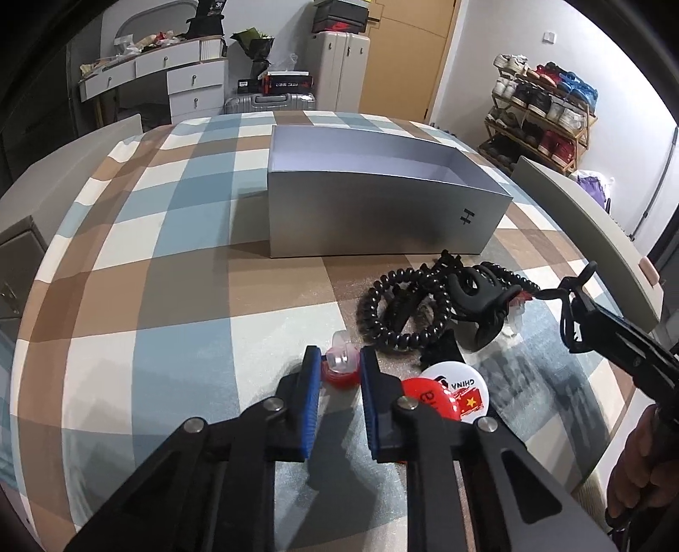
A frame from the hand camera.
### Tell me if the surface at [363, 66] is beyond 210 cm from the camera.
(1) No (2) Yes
(1) No

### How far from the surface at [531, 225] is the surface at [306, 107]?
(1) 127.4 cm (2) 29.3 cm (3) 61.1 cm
(1) 127.4 cm

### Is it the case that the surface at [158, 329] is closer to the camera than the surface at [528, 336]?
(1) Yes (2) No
(1) Yes

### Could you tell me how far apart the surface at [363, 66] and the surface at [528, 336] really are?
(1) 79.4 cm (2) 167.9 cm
(2) 167.9 cm

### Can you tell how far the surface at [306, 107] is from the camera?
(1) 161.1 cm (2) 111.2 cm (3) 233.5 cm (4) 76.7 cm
(2) 111.2 cm

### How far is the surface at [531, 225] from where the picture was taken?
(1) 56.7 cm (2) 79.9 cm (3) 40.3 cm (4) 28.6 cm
(4) 28.6 cm

